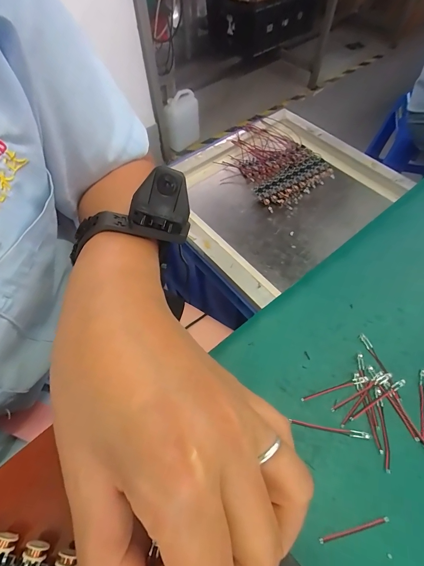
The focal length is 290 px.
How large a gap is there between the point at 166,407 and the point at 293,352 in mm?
141

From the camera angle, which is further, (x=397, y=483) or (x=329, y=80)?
(x=329, y=80)

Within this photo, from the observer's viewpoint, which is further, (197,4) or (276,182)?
(197,4)

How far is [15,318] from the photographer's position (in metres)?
0.181

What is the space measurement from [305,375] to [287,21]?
6.648ft

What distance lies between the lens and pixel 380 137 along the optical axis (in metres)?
1.084

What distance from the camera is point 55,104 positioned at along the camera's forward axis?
0.606ft

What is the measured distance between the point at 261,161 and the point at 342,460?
0.563m

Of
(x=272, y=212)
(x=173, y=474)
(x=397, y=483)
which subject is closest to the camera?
(x=173, y=474)

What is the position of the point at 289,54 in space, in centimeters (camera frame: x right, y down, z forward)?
(46.3, -136.7, 175.7)

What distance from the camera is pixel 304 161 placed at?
59.0 cm

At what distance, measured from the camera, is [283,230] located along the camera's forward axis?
0.536 m

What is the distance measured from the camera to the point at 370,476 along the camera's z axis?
17.4 centimetres

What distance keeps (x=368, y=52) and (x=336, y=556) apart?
240.6 cm

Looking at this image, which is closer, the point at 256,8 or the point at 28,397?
the point at 28,397

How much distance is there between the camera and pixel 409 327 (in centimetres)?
22.6

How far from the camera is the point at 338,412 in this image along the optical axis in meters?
0.193

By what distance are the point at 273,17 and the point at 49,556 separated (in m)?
2.044

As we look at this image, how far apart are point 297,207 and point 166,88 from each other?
1.009 meters

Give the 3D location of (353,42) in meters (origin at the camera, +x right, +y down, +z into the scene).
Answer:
(0.935, -1.587, 1.944)

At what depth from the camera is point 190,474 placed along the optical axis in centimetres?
8.7

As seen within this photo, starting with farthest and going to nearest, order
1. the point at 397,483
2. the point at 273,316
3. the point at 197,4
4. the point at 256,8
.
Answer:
1. the point at 197,4
2. the point at 256,8
3. the point at 273,316
4. the point at 397,483

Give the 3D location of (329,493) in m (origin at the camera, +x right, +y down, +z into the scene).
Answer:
(0.068, 0.122, 0.170)
